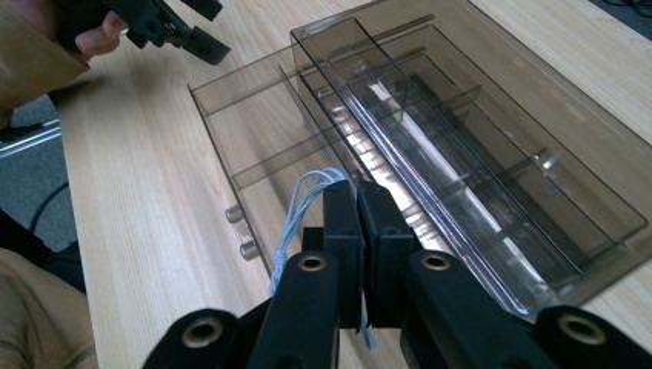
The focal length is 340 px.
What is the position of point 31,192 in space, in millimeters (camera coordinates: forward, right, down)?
(1125, -997, 30)

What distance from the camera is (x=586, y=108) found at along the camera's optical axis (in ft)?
0.66

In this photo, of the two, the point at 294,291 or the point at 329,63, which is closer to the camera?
the point at 294,291

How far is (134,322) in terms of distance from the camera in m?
0.25

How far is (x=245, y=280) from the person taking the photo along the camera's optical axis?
0.26 meters

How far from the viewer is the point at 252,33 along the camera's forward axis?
0.41 m

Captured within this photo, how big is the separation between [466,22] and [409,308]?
0.856 ft

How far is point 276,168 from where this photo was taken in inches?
12.11

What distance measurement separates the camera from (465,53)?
0.906 ft

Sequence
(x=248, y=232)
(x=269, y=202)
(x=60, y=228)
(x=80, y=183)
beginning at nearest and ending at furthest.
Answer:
(x=248, y=232), (x=269, y=202), (x=80, y=183), (x=60, y=228)

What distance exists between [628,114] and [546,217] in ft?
0.52

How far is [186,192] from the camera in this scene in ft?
1.00

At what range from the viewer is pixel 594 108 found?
0.20 metres

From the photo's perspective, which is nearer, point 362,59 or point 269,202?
point 362,59

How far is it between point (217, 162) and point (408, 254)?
0.898ft

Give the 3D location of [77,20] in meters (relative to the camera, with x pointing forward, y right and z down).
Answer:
(0.283, -0.211, -0.139)

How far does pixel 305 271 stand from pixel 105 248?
286 mm
